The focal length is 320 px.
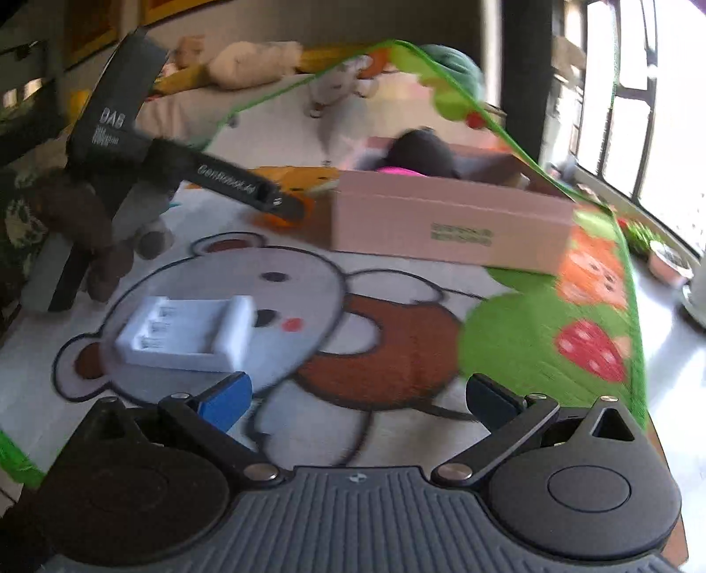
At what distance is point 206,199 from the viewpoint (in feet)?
1.259

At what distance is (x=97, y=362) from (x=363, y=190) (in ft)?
0.732

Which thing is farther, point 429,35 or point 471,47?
point 429,35

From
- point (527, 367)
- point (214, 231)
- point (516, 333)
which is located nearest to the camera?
point (527, 367)

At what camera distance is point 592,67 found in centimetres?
219.1

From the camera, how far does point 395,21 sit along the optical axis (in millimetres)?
1069

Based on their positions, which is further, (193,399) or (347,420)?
(347,420)

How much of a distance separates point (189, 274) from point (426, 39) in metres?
1.456

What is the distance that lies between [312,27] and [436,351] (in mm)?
1606

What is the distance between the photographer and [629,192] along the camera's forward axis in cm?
204.2

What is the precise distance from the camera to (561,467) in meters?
0.051

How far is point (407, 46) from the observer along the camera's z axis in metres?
0.550

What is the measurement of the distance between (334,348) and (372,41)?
149.8 centimetres

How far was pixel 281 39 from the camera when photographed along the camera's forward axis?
1.173 m

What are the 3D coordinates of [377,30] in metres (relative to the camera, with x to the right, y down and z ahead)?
(0.088, -1.182, 1.103)

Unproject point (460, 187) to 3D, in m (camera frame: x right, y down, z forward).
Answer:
(0.076, -0.081, 0.225)

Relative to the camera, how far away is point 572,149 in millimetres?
2949

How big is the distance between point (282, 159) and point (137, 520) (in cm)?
85.9

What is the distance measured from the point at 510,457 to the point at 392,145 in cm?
31.7

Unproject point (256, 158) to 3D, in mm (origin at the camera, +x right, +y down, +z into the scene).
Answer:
(-273, -375, 803)

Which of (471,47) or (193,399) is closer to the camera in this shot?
(193,399)

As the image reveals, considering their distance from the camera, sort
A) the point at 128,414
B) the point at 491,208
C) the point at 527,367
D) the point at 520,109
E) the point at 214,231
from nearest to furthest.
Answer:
the point at 128,414, the point at 527,367, the point at 491,208, the point at 214,231, the point at 520,109

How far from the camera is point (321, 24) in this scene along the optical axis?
1.118 metres
